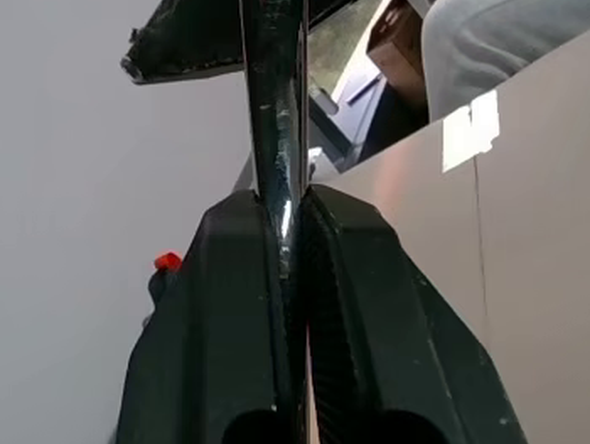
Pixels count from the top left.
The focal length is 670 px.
Q1. Is the distance from the camera to the spoon at pixel [273, 36] smaller than the distance from the camera to the surface at [437, 4]?
A) Yes
B) No
A1. A) Yes

Q2. In this picture, how far from the camera is the surface at [243, 206]?
A) 31.1 inches
B) 15.0 inches
C) 7.2 inches
D) 3.5 inches
A2. D) 3.5 inches

Q3. Is the separation between the surface at [356, 377] and the camera under 5 inches?
A) Yes
B) No
A3. A) Yes

Q4. What's the camera's distance to the surface at [285, 235]?
A) 5.4 inches
B) 3.9 inches
A4. B) 3.9 inches

Q5. Please compute the straight-line distance between the surface at [356, 377] and the spoon at pixel [273, 36].
A) 3.8 inches
B) 2.1 inches
C) 1.2 inches
D) 0.7 inches
A5. B) 2.1 inches

Q6. From the camera, how far is the surface at [434, 348]?
A) 2.7 inches
B) 1.4 inches
A6. A) 2.7 inches

Q7. depth from camera for the surface at [240, 316]
A) 1.3 inches
B) 2.7 inches
C) 0.7 inches
A7. B) 2.7 inches

Q8. Tell me how far into the scene the surface at [356, 252] sits, measured from the camera.
A) 7.7 inches
B) 4.8 inches
C) 3.1 inches
A8. C) 3.1 inches

